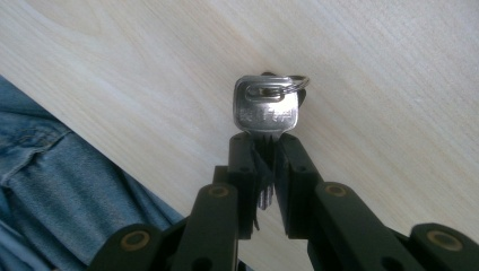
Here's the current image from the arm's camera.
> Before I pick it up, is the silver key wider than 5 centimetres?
No.
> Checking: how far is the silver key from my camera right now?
7.5 centimetres.
